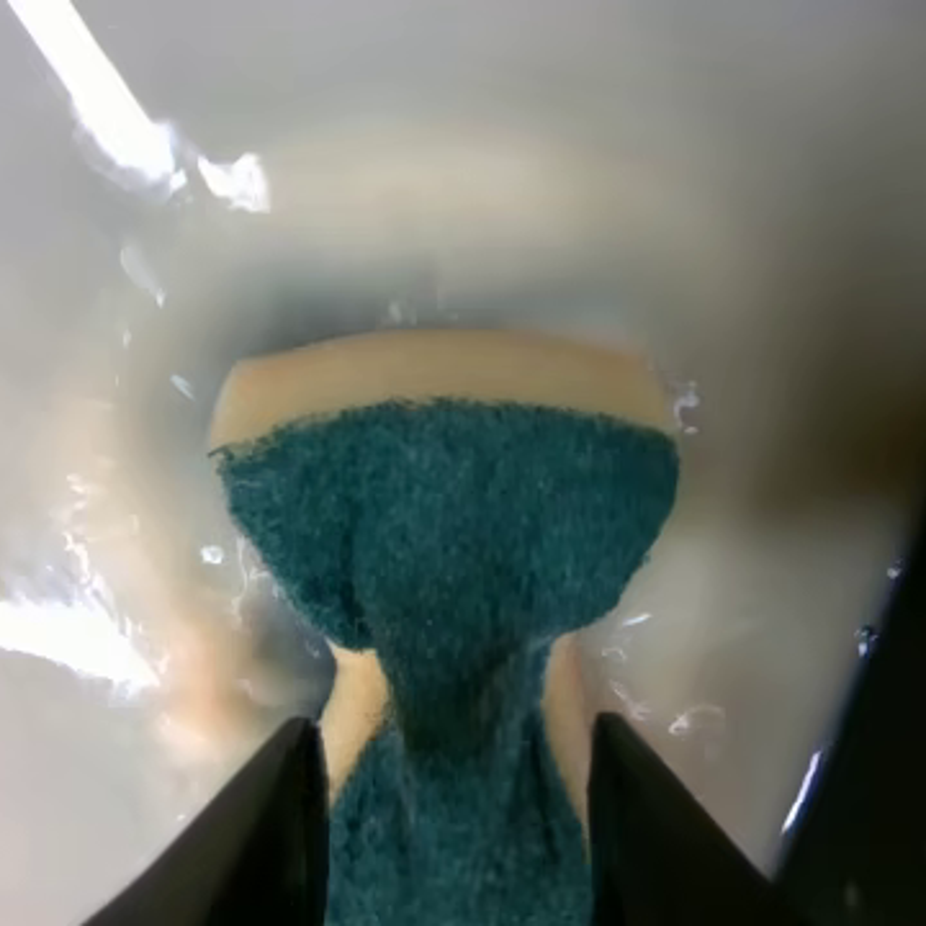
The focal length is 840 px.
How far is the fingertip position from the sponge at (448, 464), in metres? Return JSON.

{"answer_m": 0.035}

